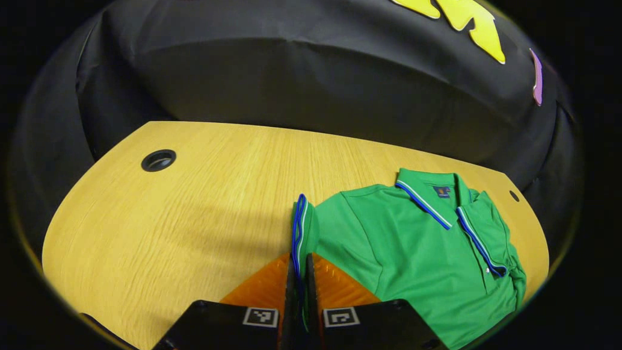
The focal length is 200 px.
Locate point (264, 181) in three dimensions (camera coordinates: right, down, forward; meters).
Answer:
(-0.050, 0.008, 0.201)

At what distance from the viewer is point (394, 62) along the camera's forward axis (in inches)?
9.31

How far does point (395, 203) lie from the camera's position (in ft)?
0.683

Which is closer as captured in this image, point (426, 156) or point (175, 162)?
point (175, 162)

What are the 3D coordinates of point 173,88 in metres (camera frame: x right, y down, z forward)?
(-0.245, -0.181, 0.247)

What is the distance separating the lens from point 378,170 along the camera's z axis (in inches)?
10.35

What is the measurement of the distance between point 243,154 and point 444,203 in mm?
280

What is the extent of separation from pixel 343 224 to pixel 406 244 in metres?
0.071

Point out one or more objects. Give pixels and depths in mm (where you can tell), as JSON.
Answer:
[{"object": "pale wooden counter", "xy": [179, 230], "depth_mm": 128}, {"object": "blue-edged sleeve cuff", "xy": [298, 230]}]

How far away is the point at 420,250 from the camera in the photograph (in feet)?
0.512

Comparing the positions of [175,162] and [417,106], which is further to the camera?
[417,106]

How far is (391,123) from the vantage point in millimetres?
321

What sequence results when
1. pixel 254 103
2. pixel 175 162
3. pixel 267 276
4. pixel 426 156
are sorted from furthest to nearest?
1. pixel 426 156
2. pixel 254 103
3. pixel 175 162
4. pixel 267 276

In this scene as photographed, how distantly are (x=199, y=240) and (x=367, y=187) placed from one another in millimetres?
184

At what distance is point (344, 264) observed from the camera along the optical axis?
5.58 inches

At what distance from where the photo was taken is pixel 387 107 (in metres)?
0.297

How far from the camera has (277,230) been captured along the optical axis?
0.153m

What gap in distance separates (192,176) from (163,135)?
5.89 inches
